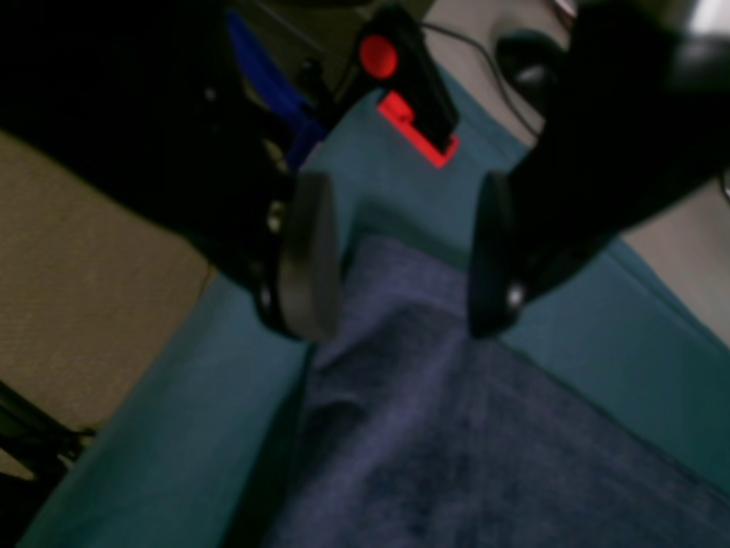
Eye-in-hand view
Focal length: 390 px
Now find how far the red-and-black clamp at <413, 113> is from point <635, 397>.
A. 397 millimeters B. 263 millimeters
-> B
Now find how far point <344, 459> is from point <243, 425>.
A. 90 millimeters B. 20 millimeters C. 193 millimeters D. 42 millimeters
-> D
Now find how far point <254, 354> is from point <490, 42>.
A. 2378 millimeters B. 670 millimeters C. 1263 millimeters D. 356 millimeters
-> D
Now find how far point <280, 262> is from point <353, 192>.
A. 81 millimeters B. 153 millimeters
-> B
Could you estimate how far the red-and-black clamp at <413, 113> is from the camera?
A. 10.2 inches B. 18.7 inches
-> A
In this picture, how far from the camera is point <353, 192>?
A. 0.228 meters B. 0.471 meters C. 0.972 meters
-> A
